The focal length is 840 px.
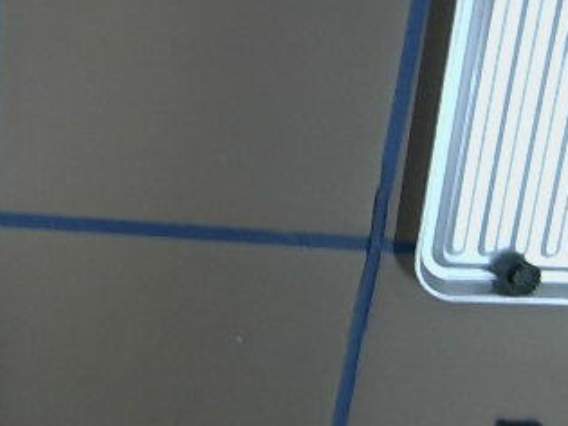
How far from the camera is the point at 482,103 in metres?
0.507

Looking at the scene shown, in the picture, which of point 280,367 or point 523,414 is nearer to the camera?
point 280,367

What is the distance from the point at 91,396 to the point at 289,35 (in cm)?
26.2

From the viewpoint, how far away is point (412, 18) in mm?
483

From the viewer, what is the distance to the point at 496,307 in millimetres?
562

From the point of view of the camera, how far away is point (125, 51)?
18.22 inches

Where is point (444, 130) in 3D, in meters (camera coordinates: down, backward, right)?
(-0.049, -0.508, 0.094)

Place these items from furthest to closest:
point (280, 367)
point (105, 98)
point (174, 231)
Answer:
point (280, 367) > point (174, 231) > point (105, 98)

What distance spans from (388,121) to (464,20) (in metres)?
0.071

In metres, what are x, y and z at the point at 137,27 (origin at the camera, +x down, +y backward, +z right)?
(-0.103, -0.459, -0.081)

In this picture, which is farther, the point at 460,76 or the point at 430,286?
the point at 430,286

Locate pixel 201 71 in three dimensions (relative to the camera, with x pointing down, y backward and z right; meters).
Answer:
(-0.081, -0.474, -0.047)

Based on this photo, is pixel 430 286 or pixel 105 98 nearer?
pixel 105 98

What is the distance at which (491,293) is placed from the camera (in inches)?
21.60

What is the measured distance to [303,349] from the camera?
55.3 centimetres

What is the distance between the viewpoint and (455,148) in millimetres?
515

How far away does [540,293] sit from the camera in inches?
21.91

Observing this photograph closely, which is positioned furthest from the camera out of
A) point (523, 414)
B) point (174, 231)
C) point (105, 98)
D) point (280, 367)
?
point (523, 414)

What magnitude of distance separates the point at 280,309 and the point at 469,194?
13.6cm

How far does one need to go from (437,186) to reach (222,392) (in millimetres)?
190

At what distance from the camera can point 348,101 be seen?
1.626ft

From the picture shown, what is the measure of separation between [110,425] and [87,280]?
105 millimetres

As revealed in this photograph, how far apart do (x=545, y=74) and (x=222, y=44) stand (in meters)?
0.189
